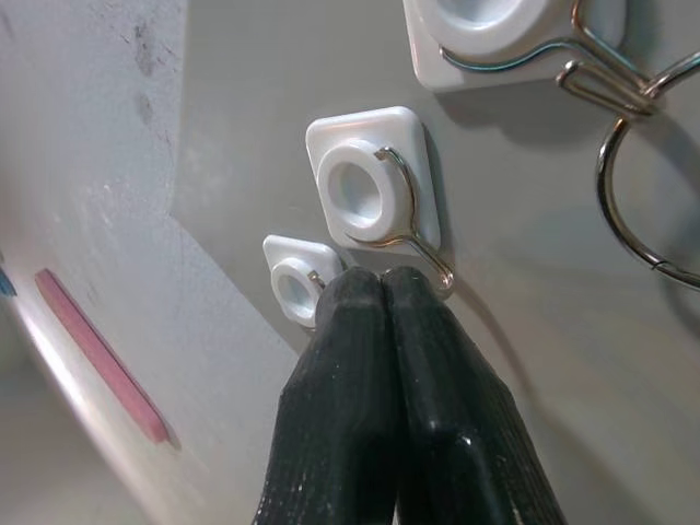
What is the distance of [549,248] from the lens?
0.096m

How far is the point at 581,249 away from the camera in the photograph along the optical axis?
9.1cm

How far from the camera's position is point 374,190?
0.119 metres

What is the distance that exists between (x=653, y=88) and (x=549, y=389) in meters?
0.076

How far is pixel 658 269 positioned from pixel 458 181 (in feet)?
0.144

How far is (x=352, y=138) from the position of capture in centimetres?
11.6

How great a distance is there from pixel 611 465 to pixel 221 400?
0.909 ft

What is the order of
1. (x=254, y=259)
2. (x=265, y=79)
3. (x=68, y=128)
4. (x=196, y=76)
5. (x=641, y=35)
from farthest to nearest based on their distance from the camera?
(x=68, y=128), (x=254, y=259), (x=196, y=76), (x=265, y=79), (x=641, y=35)

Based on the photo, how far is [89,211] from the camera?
34.0cm

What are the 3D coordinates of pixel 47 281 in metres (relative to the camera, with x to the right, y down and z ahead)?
(-0.389, 0.028, 0.565)

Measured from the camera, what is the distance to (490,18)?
7.9cm

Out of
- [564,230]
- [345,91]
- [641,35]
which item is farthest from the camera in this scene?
[345,91]

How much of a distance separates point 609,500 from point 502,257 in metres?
0.072

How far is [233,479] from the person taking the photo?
41.6cm

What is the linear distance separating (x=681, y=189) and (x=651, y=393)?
0.046 m

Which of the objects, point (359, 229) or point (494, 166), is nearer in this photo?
point (494, 166)

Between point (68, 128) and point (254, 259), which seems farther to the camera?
point (68, 128)

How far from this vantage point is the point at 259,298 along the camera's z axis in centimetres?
20.9

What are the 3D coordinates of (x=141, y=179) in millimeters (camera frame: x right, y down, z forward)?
(-116, -44, 245)

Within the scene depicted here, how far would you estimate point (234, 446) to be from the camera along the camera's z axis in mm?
359

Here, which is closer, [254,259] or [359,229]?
[359,229]

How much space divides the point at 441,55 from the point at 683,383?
8.3 cm

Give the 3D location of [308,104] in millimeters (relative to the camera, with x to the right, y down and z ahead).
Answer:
(-12, -44, 126)
